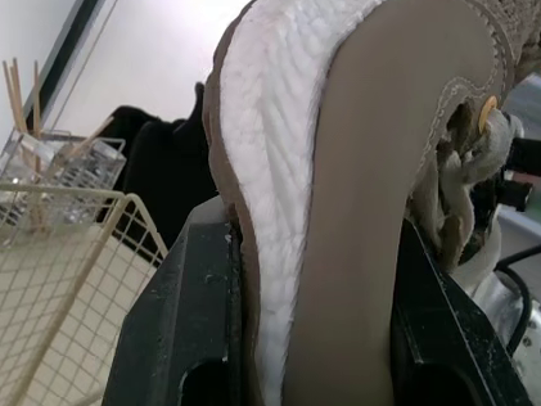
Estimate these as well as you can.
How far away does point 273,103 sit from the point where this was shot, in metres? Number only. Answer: 0.068
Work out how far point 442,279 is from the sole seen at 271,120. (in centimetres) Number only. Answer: 3.1
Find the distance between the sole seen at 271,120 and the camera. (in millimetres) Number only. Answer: 68
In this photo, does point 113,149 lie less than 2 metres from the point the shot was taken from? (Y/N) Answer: Y
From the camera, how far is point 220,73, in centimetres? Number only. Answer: 7.1
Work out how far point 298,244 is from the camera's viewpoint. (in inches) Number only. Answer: 2.6
